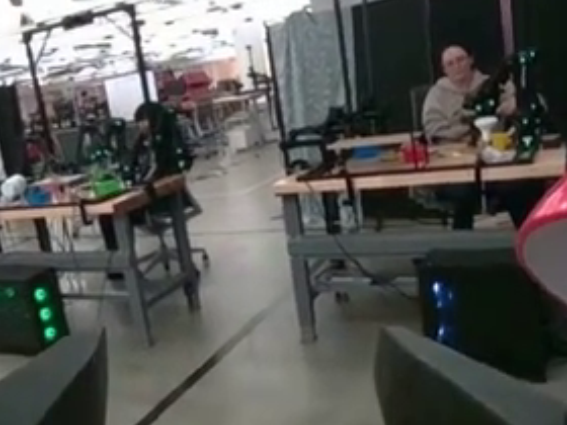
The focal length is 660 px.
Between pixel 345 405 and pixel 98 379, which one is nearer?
pixel 98 379

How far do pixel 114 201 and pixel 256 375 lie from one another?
1149 millimetres

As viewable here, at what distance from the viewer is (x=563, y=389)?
2.67 metres

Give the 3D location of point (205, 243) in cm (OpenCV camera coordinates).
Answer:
(-63.8, 25.2, 524.5)

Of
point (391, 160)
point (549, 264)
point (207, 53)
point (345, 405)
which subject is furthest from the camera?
point (207, 53)

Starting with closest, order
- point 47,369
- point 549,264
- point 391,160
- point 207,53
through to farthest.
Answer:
point 47,369 → point 549,264 → point 391,160 → point 207,53

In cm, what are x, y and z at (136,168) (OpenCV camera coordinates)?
(-82.4, -24.3, 361.2)

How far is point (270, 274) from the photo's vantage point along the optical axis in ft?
14.37

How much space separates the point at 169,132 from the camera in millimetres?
3678

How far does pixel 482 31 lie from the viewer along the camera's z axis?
157.16 inches

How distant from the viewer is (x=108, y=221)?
3.54 meters

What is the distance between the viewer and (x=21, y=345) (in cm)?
352.7

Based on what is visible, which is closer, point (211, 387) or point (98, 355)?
point (98, 355)

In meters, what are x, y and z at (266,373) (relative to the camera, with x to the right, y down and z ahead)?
(-0.088, 0.743, 3.032)

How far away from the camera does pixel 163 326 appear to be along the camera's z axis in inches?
145.50

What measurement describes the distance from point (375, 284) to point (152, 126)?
4.796 ft

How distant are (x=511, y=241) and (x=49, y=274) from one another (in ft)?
7.65

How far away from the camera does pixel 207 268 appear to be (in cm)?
461.2

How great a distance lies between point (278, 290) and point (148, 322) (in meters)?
0.91

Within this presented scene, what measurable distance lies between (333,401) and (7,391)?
277.9cm

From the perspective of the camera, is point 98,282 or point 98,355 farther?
point 98,282

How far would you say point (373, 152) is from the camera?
329.3cm

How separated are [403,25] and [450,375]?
13.452 ft
